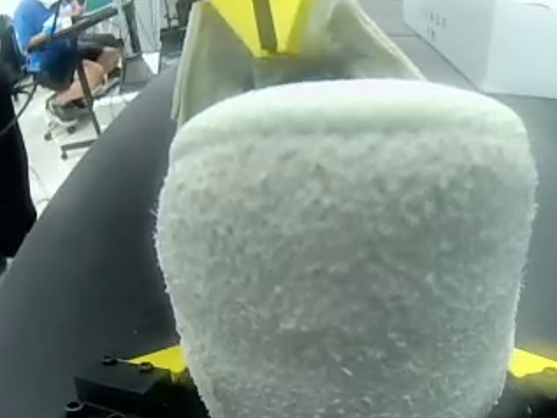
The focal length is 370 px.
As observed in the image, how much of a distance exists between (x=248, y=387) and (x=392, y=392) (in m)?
0.027

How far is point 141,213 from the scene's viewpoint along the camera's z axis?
0.715 feet

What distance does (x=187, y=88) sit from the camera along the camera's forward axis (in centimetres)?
10.4

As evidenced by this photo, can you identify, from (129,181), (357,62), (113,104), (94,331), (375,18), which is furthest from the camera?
(113,104)

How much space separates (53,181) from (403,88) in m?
2.192

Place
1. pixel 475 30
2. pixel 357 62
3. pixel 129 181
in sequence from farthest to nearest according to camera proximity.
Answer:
pixel 475 30, pixel 129 181, pixel 357 62

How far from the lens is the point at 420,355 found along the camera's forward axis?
0.057 metres

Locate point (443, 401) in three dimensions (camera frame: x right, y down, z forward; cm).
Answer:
(3.0, 3.8, 6.0)

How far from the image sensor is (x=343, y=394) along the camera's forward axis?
0.060 m

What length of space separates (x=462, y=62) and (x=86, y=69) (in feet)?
7.384

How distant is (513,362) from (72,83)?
246.0cm

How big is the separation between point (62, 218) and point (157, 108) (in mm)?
165

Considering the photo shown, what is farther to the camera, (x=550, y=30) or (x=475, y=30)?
(x=475, y=30)

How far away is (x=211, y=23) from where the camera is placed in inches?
4.01

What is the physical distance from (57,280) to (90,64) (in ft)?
7.503

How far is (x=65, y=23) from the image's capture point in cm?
158.4

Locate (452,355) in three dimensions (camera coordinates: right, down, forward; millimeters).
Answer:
(30, 27, 57)

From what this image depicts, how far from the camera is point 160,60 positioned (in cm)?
182.9

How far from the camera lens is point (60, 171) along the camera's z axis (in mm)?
1889

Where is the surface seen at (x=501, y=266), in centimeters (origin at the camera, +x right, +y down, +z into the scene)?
(3.8, 1.0, 5.5)

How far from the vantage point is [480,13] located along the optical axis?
0.291 metres

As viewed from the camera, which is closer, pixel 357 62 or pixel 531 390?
pixel 531 390

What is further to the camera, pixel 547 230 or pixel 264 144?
pixel 547 230
